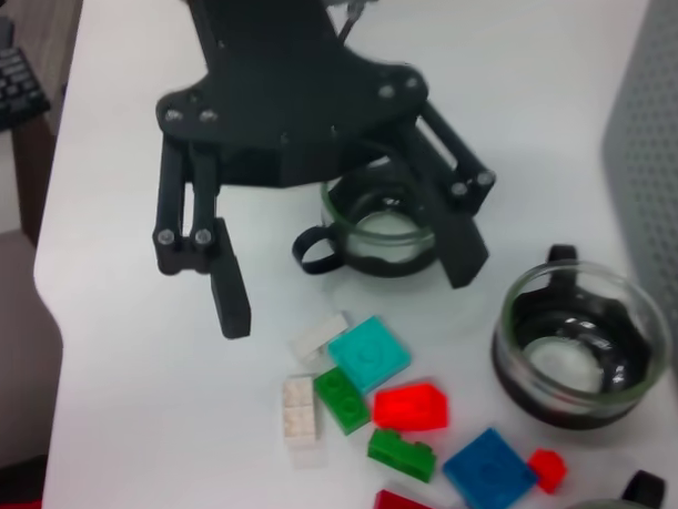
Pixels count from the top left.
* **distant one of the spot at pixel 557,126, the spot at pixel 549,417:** spot at pixel 557,126
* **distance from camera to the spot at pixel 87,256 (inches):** 15.6
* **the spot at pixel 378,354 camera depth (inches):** 13.5
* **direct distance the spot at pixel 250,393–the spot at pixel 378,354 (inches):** 2.7
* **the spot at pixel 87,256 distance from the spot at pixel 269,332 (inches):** 4.8
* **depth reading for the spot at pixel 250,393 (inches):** 13.5
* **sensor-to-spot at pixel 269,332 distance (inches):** 14.3
